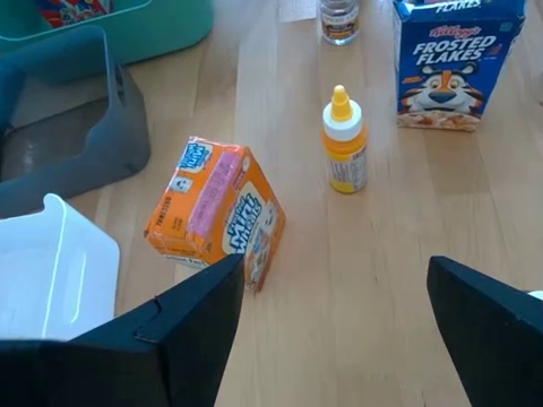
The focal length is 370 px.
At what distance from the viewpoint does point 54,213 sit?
1.037 ft

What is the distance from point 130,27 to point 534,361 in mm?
452

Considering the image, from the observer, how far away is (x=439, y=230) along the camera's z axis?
0.973ft

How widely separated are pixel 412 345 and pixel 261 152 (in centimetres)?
22.2

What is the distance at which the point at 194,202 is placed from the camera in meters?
0.213

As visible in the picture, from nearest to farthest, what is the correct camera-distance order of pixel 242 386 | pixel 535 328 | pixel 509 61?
pixel 535 328 < pixel 242 386 < pixel 509 61

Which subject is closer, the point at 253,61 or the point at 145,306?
the point at 145,306

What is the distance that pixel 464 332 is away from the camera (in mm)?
81

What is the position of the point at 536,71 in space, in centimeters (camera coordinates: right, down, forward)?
(26.0, -12.9, 33.7)

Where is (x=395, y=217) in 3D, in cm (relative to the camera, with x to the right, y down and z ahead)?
(10.8, 1.2, 31.0)

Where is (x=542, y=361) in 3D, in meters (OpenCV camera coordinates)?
(0.046, 0.027, 0.058)

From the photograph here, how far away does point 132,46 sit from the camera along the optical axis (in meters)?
0.432

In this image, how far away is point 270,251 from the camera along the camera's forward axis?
1.020 ft

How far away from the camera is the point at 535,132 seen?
0.312 m

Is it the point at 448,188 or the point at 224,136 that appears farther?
the point at 224,136

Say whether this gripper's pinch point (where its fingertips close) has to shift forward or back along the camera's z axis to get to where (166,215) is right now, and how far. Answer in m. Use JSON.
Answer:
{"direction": "forward", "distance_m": 0.106}

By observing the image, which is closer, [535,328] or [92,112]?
[535,328]

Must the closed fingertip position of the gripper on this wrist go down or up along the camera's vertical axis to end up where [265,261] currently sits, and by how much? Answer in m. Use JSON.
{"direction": "down", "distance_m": 0.028}

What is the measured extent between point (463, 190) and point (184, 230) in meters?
0.237

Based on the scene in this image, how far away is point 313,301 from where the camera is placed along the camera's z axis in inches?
11.70

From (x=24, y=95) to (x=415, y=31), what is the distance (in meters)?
0.463

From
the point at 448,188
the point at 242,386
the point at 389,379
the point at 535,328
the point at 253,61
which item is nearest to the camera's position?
the point at 535,328

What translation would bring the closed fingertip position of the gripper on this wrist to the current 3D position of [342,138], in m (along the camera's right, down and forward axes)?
(0.031, -0.066, 0.146)

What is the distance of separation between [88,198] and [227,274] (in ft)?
1.152

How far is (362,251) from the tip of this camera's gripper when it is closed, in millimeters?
206

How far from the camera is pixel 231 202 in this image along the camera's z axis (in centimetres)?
23.0

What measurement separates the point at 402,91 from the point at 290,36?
7.20 inches
